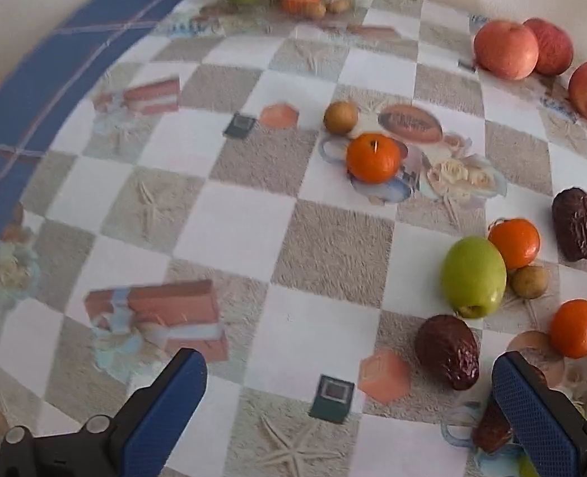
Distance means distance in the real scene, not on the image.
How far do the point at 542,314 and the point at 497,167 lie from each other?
0.408 ft

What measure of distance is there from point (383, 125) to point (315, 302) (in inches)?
6.07

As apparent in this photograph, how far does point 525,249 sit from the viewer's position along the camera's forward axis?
0.18 m

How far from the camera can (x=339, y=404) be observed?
172 millimetres

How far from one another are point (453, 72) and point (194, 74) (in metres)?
0.26

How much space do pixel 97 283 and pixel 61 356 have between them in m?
0.06

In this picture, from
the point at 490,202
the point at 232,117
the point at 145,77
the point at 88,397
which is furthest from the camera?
the point at 145,77

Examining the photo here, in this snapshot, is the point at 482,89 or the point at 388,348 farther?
the point at 482,89

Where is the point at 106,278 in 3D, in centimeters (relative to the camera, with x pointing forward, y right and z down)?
(21.0, -12.9, 2.6)

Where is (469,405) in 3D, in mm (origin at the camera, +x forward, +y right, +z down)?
(166, 100, 99)

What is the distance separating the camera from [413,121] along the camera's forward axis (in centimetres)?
26.2

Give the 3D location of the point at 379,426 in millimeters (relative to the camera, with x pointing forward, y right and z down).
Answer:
(165, 44, 104)

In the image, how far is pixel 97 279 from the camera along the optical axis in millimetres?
210

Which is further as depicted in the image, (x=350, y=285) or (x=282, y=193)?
(x=282, y=193)

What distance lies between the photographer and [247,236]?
222 millimetres

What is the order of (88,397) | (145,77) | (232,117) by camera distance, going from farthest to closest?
1. (145,77)
2. (232,117)
3. (88,397)

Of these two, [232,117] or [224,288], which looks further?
[232,117]

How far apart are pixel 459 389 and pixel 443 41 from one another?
37.6 cm

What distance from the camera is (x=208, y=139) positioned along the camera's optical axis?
10.19 inches

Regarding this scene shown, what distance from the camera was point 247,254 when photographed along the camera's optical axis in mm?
216

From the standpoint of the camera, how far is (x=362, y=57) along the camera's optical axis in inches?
11.87

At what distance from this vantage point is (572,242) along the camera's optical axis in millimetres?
195
